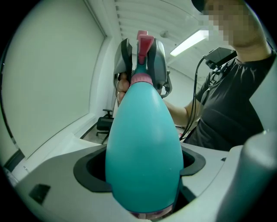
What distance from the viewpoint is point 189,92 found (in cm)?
283.1

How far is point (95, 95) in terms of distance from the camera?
152.9 centimetres

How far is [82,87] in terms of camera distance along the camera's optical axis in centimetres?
113.8

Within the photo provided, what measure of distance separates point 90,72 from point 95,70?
15.1cm

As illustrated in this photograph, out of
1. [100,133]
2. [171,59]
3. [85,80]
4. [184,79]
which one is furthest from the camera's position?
[184,79]

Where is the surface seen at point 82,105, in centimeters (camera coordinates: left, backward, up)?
(140.2, -125.6, 13.0)

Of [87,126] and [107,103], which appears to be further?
[107,103]

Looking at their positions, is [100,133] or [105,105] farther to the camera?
[105,105]

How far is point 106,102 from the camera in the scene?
2.325 meters

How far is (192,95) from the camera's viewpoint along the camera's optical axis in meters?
2.876

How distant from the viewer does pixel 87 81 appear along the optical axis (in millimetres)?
1238

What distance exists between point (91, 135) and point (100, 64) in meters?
1.838

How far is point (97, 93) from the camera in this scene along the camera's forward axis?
59.82 inches

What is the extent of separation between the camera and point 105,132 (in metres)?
1.528

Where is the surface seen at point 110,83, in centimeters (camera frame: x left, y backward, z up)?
(112.3, -221.5, 103.1)

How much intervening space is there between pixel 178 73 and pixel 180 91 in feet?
2.806

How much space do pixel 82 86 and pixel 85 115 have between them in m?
0.762
